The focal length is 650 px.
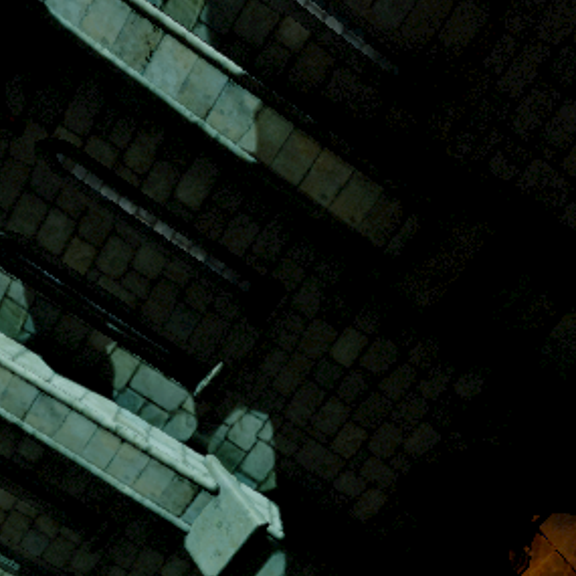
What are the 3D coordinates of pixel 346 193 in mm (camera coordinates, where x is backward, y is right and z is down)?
(-5887, 444, -733)

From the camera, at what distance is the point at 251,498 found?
6.44 m

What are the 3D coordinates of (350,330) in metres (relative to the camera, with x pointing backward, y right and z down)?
(-6.52, 0.57, 0.46)

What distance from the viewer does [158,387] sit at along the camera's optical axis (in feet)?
21.2

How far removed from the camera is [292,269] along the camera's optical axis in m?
6.41

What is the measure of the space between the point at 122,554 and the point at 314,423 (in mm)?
2643

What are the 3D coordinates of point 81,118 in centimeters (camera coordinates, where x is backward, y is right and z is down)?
(-601, -188, -148)

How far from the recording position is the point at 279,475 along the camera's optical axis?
6.66m

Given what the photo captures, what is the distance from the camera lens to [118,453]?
19.8 ft

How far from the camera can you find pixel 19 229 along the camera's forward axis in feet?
20.0

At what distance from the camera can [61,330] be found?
6.27 m

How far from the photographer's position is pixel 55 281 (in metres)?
6.39

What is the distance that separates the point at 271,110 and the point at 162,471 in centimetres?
340

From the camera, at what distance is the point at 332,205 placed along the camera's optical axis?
5888 mm
